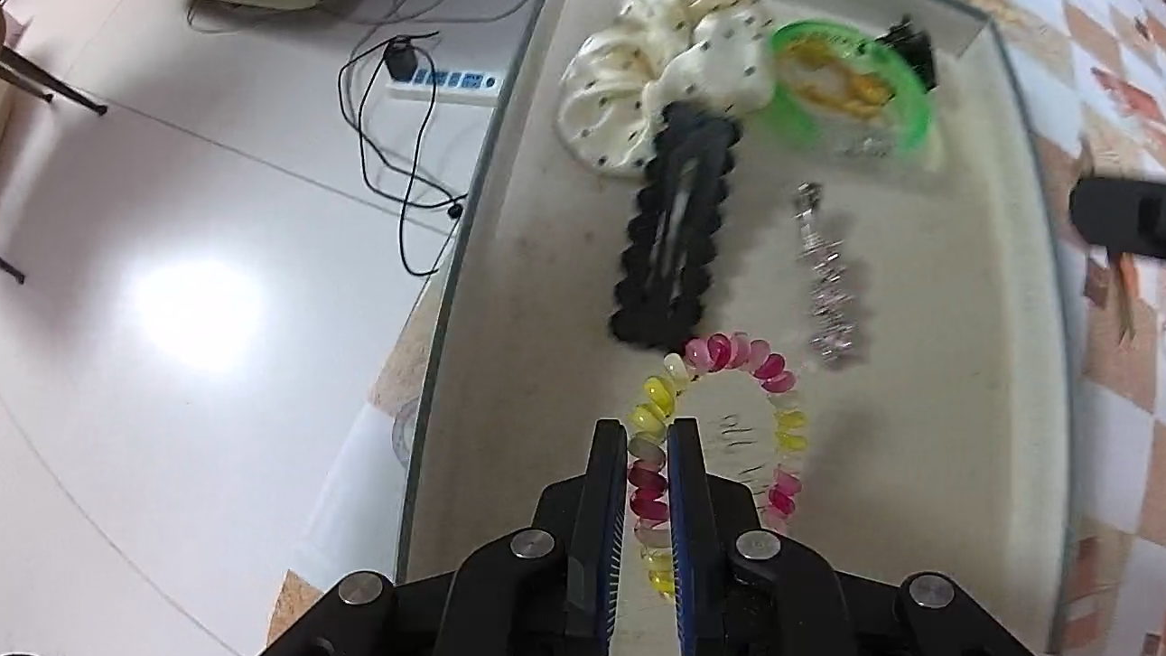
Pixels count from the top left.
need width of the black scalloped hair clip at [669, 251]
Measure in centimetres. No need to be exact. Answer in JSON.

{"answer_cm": 3}

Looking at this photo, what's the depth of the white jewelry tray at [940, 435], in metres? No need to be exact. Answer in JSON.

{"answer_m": 0.17}

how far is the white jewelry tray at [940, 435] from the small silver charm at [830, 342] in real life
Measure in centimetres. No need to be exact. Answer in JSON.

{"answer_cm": 6}

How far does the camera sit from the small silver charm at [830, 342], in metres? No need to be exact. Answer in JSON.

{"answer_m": 0.18}

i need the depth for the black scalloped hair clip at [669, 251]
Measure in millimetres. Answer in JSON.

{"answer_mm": 174}

